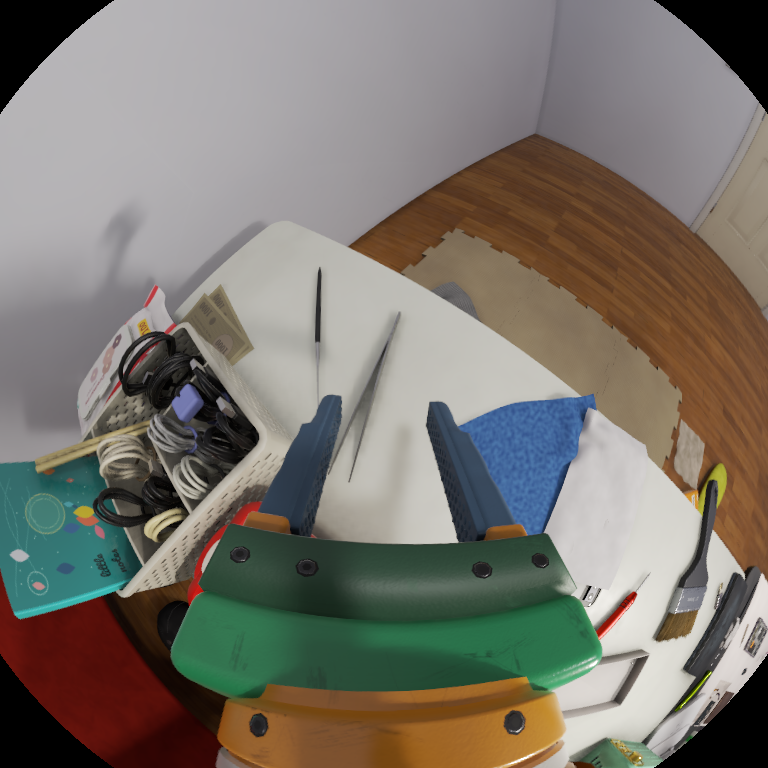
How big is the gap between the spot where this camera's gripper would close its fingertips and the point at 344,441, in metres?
0.087

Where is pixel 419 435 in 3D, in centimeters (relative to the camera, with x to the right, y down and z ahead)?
(3.0, 4.4, 23.6)

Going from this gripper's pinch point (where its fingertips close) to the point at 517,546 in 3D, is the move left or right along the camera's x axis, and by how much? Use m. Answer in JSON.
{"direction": "right", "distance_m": 0.031}

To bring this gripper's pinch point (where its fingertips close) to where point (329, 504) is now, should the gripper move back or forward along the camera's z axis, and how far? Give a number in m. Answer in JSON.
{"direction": "forward", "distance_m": 0.053}

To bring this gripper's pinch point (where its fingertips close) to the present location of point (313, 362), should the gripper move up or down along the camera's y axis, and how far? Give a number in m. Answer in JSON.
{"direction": "up", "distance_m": 0.037}

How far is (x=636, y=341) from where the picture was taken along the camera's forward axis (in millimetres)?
592

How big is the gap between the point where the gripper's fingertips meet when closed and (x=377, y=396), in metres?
0.085

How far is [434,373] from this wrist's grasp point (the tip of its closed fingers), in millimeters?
103

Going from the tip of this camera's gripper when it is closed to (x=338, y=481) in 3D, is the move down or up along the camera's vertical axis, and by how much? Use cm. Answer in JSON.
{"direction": "down", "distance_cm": 6.6}

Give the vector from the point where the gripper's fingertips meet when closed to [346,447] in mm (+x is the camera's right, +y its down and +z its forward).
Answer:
(-33, 39, 70)

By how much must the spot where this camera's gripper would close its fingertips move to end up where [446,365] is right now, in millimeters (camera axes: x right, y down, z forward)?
(57, -33, 90)

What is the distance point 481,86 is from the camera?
1.969 feet

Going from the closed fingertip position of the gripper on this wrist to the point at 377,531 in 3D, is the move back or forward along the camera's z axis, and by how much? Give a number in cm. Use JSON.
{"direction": "forward", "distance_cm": 4.2}

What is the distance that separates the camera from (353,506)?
219mm

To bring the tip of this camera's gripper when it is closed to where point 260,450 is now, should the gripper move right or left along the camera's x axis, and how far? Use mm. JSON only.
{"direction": "left", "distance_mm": 80}

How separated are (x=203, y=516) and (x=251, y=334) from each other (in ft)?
0.669

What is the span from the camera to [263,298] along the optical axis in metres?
0.309

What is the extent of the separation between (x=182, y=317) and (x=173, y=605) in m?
0.693

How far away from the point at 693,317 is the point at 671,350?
12.80 inches

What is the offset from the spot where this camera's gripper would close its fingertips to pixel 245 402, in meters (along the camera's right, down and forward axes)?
(-0.098, -0.003, 0.015)
